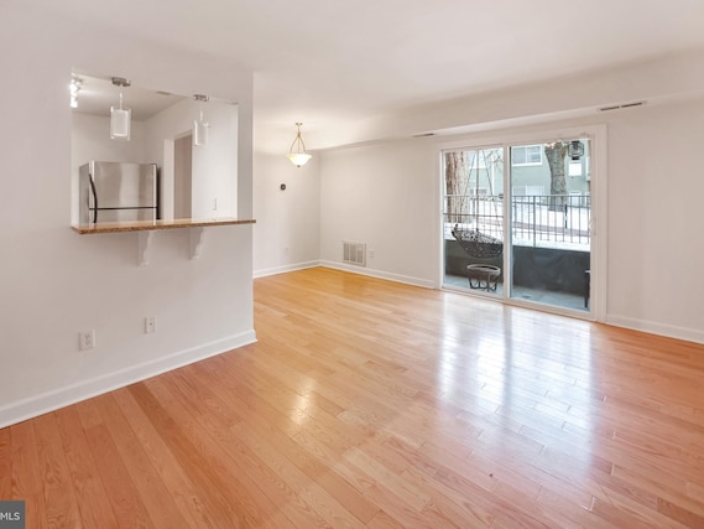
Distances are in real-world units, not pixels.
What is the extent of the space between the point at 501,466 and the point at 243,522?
50.4 inches

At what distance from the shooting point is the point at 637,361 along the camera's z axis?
3281 millimetres

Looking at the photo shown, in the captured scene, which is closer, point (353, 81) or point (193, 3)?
point (193, 3)

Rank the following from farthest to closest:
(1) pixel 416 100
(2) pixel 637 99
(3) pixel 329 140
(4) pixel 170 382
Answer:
(3) pixel 329 140
(1) pixel 416 100
(2) pixel 637 99
(4) pixel 170 382

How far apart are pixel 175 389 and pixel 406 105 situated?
416 centimetres

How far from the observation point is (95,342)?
2566 mm

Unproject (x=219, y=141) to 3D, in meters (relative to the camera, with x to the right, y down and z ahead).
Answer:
(-1.13, -1.04, 3.19)

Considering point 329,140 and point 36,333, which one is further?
point 329,140

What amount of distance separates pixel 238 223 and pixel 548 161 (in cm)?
370

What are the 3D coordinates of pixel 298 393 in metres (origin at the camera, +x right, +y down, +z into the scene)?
(-0.38, 0.91, 2.68)

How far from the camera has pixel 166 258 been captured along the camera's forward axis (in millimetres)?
2908

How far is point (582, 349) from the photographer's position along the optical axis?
3.52 meters

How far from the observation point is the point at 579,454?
2083mm

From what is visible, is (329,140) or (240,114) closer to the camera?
(240,114)

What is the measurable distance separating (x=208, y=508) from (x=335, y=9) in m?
2.80

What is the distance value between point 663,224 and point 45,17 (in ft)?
17.3

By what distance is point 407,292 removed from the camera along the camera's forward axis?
5558mm

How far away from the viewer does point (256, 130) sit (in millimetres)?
6119

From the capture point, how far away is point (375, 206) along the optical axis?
6532mm

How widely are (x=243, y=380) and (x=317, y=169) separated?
5.29 meters

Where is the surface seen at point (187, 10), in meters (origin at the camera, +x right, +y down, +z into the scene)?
(-1.02, -1.56, 2.31)

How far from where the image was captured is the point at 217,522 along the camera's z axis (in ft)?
5.21

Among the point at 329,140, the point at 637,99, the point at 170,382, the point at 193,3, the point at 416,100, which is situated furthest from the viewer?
the point at 329,140
